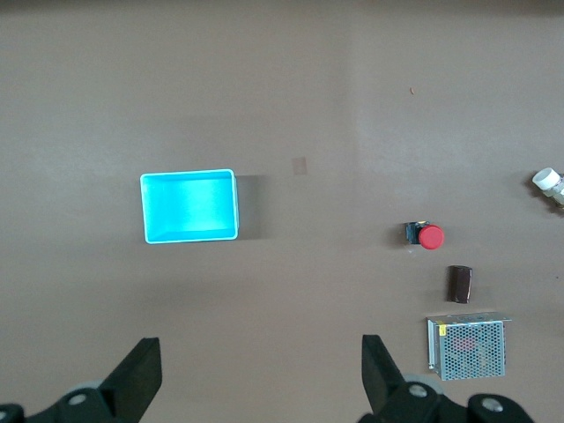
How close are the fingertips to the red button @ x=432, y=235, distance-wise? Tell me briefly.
Around 428 millimeters, I'd say.
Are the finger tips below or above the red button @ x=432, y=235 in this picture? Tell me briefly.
In the picture, the finger tips are below the red button @ x=432, y=235.
